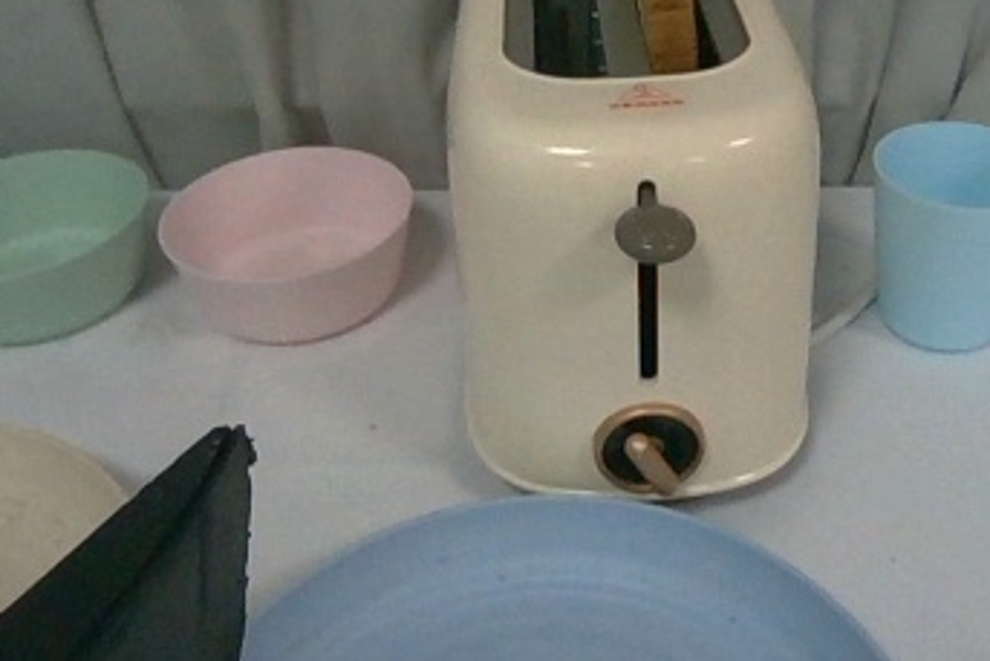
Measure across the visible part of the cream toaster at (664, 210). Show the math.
Actual span: about 12.0 cm
Edges: (454, 210), (815, 210)
Apparent span = 815 - 454 = 361 px
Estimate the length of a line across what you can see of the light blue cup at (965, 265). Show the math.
Actual span: about 10.1 cm
Edges: (965, 122), (965, 350)
Apparent span = 350 - 122 = 228 px
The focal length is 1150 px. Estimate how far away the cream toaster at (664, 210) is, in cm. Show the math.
Distance from the camera = focal length * actual span / apparent span = 1150 * 12.0 / 361 = 38.2 cm
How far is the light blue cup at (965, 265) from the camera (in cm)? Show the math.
Distance from the camera = focal length * actual span / apparent span = 1150 * 10.1 / 228 = 50.9 cm
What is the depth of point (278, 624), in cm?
36.0
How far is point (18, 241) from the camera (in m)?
0.582
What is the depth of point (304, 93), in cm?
59.2
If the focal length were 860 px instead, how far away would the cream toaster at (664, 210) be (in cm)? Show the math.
Distance from the camera = focal length * actual span / apparent span = 860 * 12.0 / 361 = 28.6 cm
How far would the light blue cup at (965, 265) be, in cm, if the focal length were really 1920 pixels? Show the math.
Distance from the camera = focal length * actual span / apparent span = 1920 * 10.1 / 228 = 85.1 cm
